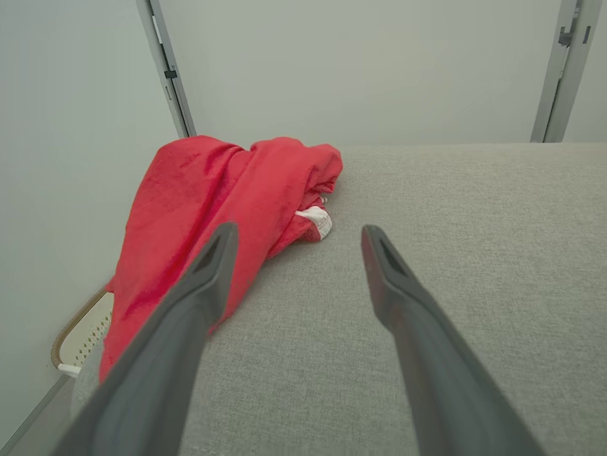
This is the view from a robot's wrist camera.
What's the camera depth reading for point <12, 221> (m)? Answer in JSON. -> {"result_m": 0.450}
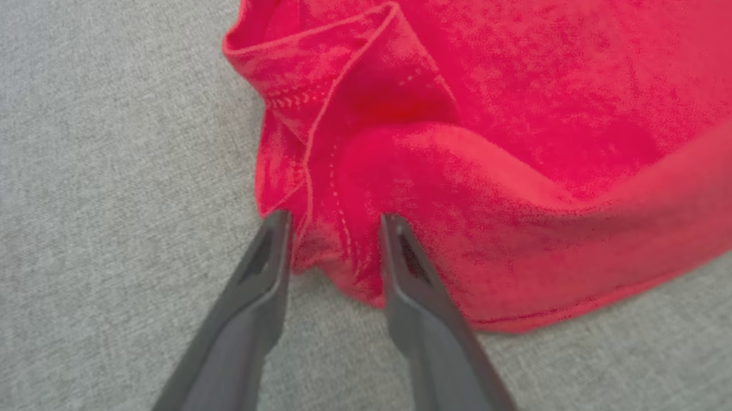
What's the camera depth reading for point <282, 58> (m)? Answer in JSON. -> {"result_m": 0.104}
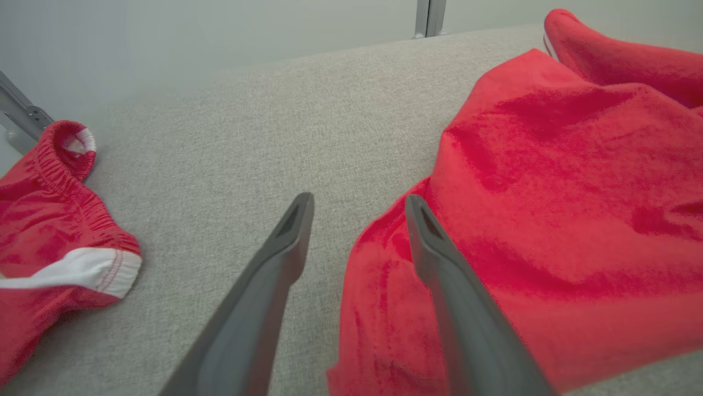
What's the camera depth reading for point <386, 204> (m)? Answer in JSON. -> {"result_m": 0.170}
